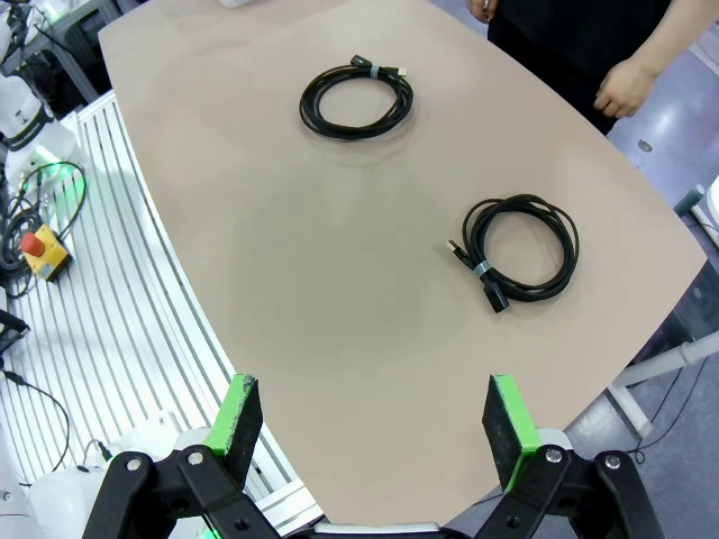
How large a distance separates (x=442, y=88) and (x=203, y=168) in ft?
1.194

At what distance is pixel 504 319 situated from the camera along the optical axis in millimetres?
418

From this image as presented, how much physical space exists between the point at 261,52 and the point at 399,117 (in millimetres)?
300

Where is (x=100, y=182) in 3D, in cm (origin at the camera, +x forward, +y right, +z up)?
(71.6, -55.5, 20.5)

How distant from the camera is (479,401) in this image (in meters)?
0.388

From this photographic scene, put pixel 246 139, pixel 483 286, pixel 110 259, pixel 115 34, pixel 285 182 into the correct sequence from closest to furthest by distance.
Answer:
1. pixel 483 286
2. pixel 285 182
3. pixel 246 139
4. pixel 110 259
5. pixel 115 34

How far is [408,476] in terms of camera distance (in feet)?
1.193

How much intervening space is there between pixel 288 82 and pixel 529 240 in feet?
1.388

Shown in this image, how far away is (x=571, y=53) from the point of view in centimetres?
62.4

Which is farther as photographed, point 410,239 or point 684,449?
point 684,449

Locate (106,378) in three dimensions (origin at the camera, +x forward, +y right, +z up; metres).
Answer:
(0.561, -0.423, -0.167)

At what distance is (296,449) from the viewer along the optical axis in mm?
378

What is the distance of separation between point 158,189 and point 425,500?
511 millimetres

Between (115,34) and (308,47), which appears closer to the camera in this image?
(308,47)

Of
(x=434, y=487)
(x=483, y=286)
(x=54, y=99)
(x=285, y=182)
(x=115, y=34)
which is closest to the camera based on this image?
(x=434, y=487)

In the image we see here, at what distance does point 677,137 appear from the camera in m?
1.634

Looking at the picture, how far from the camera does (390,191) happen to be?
1.585 ft

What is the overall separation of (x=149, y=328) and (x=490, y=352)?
513 mm

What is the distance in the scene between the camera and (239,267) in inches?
17.93

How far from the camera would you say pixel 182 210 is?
490mm

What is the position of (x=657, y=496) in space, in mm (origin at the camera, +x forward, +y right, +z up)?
(1034, 1100, -810)

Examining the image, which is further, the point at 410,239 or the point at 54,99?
the point at 54,99

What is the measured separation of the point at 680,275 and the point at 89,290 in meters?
0.951
